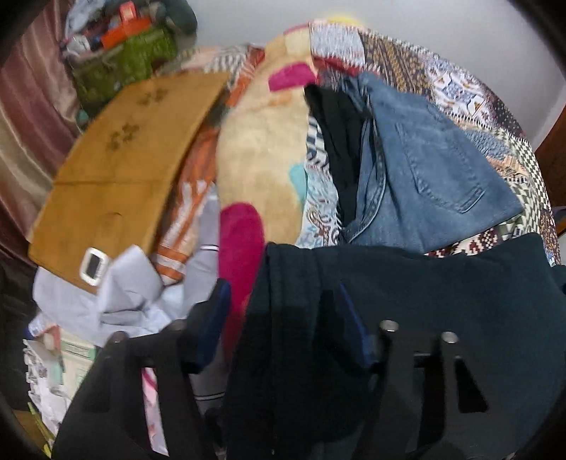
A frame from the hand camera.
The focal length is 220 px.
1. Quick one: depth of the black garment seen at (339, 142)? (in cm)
About 27.0 cm from the camera.
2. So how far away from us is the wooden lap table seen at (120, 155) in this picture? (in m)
The camera is 0.273 m from the wooden lap table seen at (120, 155).
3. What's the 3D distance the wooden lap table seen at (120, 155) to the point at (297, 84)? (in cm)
roughly 32.7 cm
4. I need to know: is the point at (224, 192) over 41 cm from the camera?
Nope.
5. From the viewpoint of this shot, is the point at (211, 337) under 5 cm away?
Nope.
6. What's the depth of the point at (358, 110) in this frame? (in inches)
Looks like 10.7 in.
